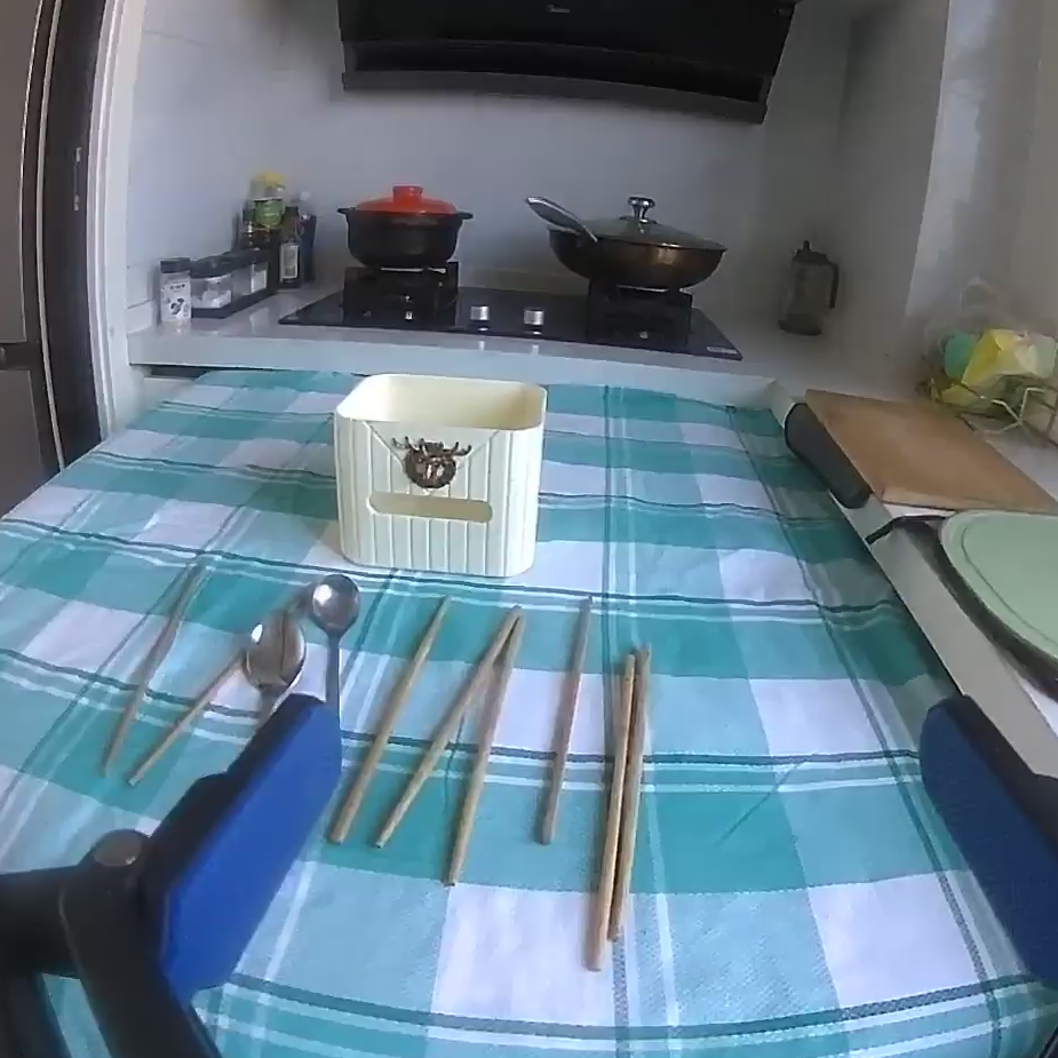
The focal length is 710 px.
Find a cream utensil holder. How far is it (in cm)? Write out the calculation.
Pixel: (438, 464)
Endpoints: (335, 466), (537, 481)
Apparent size = sqrt((537 - 335)^2 + (481 - 466)^2) = 203 px
Physical size ≈ 15.7 cm
Distance from the camera = focal length * physical size / apparent size = 710 * 15.7 / 203 = 54.9 cm
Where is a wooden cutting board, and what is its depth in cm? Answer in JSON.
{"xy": [914, 454], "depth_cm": 70.9}
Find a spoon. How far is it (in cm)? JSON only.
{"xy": [336, 598], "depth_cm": 46.3}
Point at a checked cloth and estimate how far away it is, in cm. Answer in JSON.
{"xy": [812, 986], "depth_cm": 25.3}
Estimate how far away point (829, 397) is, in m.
0.872
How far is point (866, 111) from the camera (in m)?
1.206
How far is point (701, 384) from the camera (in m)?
1.009
